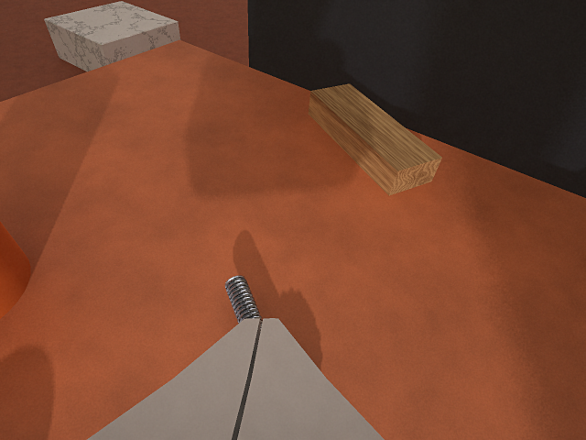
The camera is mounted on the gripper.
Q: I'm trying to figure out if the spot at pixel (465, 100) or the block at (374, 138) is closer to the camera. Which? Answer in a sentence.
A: Of the spot at pixel (465, 100) and the block at (374, 138), nearest the camera position is the block at (374, 138).
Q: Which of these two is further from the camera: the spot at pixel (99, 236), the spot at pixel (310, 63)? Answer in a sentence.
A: Measured from the camera, the farther of the spot at pixel (99, 236) and the spot at pixel (310, 63) is the spot at pixel (310, 63).
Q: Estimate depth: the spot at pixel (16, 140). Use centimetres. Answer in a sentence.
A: The spot at pixel (16, 140) is at a depth of 28.4 cm.
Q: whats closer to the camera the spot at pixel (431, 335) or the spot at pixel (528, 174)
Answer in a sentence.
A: Of the two, the spot at pixel (431, 335) and the spot at pixel (528, 174), the one nearest the camera is the spot at pixel (431, 335).
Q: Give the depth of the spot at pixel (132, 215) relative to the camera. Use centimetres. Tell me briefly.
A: The depth of the spot at pixel (132, 215) is 23.7 cm.
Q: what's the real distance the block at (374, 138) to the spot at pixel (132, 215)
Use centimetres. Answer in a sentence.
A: The block at (374, 138) and the spot at pixel (132, 215) are 18.5 cm apart.
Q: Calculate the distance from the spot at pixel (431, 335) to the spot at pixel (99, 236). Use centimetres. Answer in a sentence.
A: The segment joining the spot at pixel (431, 335) and the spot at pixel (99, 236) has a length of 20.5 cm.
